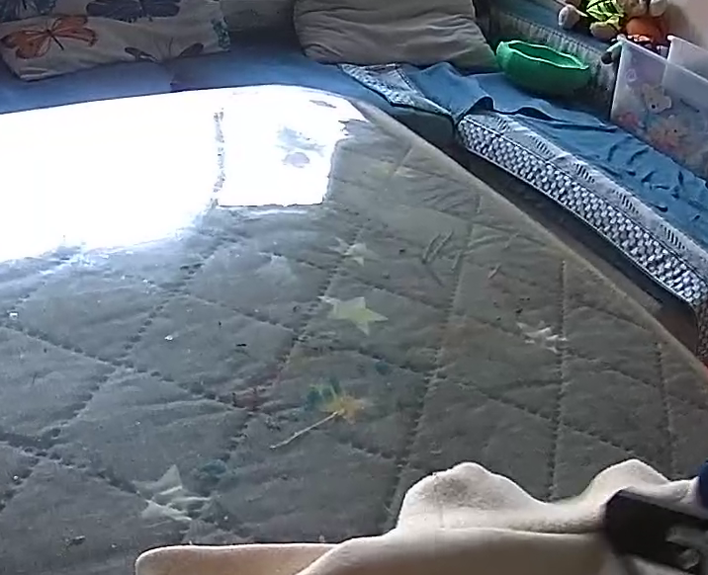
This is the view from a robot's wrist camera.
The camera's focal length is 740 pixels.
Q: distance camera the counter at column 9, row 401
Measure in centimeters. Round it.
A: 23 centimeters
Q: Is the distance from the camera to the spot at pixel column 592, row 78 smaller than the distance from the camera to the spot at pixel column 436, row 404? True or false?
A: false
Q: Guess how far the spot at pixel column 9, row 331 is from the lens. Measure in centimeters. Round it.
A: 26 centimeters
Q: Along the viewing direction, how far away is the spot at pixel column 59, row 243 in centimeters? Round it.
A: 32 centimeters
